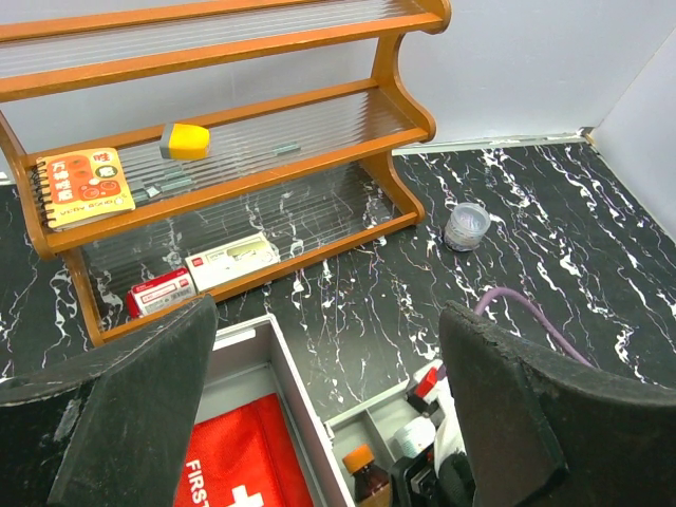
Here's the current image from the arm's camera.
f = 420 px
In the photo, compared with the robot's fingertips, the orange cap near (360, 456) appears lower.
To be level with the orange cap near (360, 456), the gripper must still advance 3.5 centimetres.
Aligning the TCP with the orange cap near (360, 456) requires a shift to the right.
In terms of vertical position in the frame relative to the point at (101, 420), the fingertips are further up.
